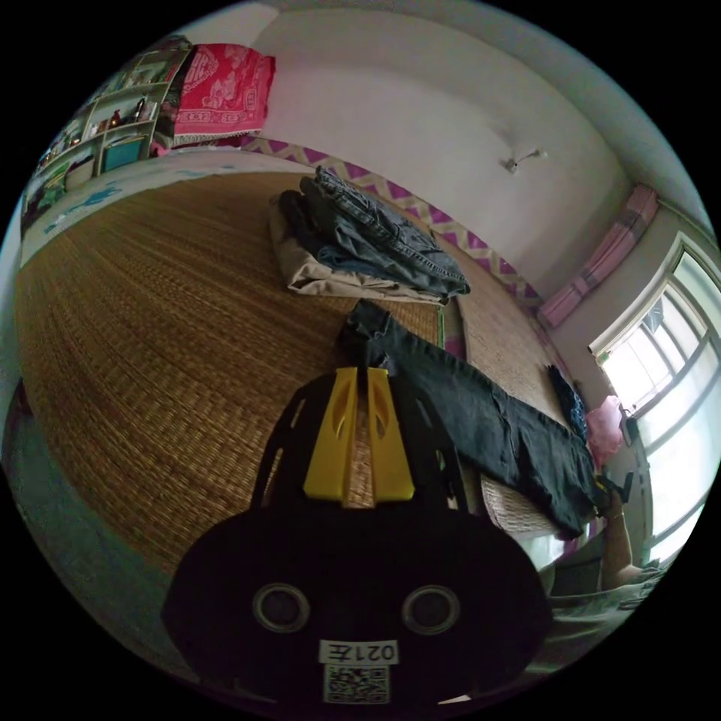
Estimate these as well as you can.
<question>Tell me the distance from the viewpoint to the point at (432,322). Measure in inches.</question>
<answer>20.2</answer>
<question>Estimate the camera's range to the point at (190,350). Measure in inches.</question>
<answer>8.3</answer>
<question>I want to know how far the point at (228,471) is from the camera. Measure in inches.</question>
<answer>6.5</answer>
